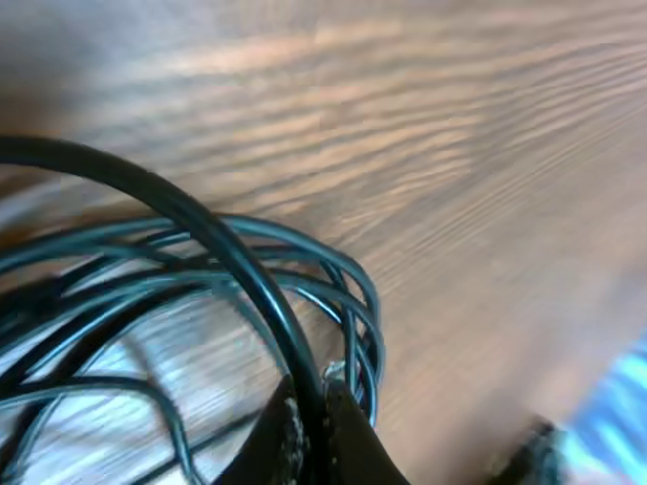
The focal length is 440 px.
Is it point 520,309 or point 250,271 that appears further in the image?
point 520,309

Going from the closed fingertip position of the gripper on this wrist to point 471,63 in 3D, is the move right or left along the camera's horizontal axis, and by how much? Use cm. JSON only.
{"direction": "right", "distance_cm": 6.3}

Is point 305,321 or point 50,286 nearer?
point 50,286

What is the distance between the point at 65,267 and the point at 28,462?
62 millimetres

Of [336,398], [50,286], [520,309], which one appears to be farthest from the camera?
[520,309]

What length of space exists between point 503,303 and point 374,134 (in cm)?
16.8

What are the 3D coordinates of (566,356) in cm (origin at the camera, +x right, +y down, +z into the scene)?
(21.9, 10.3, 39.4)

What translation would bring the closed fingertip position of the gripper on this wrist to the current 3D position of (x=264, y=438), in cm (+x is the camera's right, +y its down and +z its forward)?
(-0.7, -0.5, -3.0)

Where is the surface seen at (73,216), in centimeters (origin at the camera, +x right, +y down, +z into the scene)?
(-6.3, -0.7, 10.9)

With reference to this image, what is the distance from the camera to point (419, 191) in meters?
0.190

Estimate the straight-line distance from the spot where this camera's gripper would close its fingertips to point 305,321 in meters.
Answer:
0.079

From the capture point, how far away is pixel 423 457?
0.937 ft

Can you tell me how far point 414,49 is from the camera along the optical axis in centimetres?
15.9

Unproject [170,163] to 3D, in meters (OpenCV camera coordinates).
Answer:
(-0.042, -0.022, 0.121)

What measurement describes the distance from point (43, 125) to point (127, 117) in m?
0.019

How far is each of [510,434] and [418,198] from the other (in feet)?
0.933

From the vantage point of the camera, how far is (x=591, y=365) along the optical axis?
45.6 centimetres

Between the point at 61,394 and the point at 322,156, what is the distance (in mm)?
106

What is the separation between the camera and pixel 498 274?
25.9 centimetres

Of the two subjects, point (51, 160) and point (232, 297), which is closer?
point (51, 160)

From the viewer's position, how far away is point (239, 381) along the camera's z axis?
0.164 metres

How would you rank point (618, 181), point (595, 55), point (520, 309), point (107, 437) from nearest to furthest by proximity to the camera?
1. point (107, 437)
2. point (595, 55)
3. point (520, 309)
4. point (618, 181)

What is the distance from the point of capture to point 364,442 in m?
0.064

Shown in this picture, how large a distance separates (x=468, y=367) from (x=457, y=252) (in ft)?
0.311

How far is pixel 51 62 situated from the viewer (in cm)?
9.7

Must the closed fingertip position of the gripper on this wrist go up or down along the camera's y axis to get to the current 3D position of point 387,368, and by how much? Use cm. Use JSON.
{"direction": "down", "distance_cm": 3.0}

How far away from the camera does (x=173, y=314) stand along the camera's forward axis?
137 millimetres
